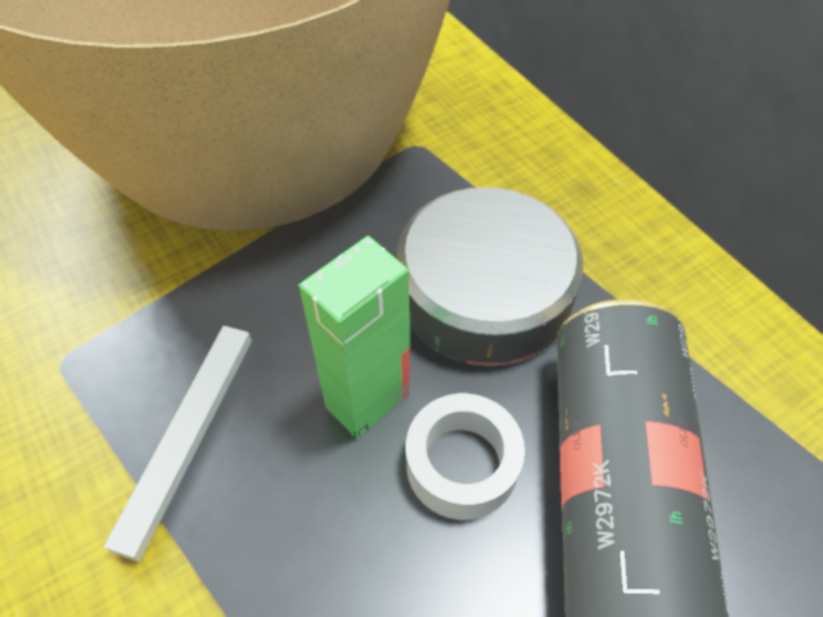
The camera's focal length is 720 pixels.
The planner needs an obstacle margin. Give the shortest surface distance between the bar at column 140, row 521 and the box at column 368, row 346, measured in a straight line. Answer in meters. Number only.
0.05
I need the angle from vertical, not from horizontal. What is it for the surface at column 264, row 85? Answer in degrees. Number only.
8
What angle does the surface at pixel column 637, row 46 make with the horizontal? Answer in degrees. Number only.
90
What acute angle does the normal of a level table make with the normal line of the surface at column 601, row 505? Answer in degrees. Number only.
41
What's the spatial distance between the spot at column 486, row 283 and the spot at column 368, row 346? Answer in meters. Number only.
0.08
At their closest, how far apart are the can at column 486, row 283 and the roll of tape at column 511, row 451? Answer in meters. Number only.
0.02
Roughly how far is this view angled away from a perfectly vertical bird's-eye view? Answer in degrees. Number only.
34
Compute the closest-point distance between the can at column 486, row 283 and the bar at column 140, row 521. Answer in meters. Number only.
0.07
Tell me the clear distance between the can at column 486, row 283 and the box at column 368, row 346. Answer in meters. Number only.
0.02
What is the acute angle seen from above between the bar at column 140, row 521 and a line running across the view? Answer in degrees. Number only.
73
